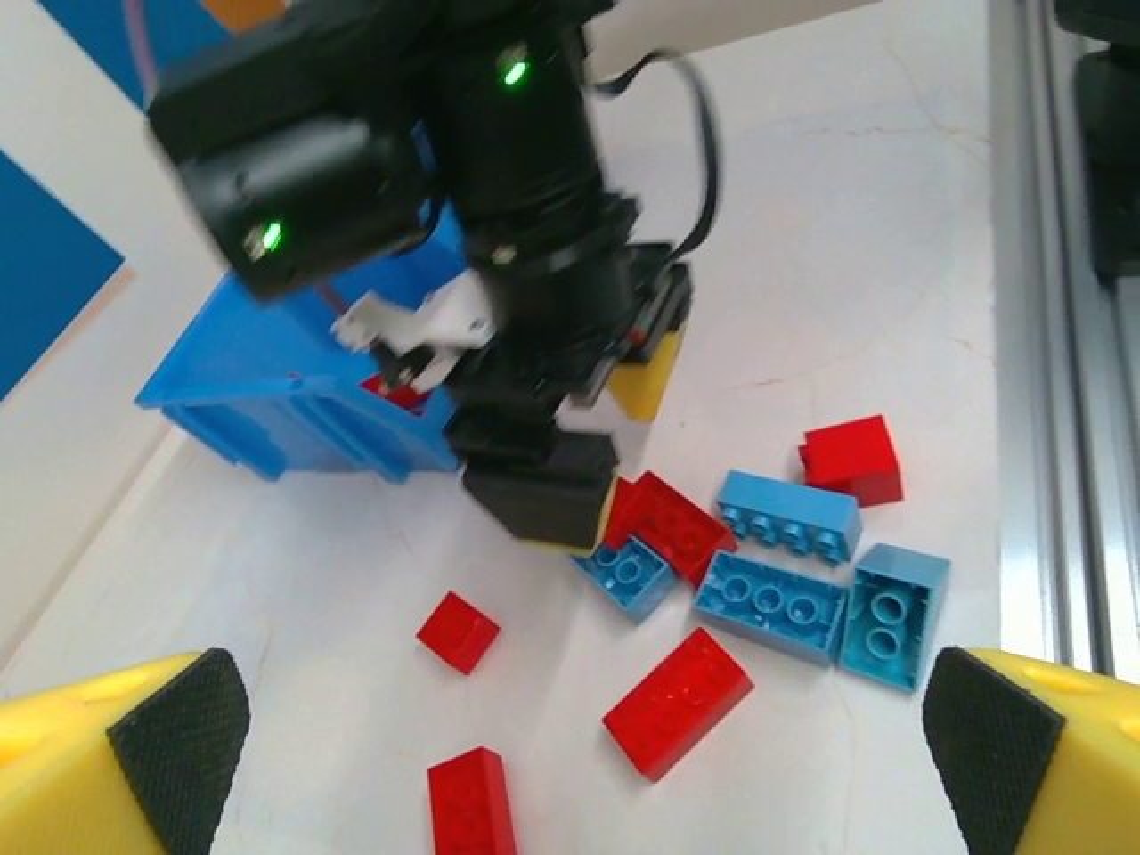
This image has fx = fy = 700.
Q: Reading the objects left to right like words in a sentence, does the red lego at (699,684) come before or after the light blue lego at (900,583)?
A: Before.
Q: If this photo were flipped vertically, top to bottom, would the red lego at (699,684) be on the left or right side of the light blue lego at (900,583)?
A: Left.
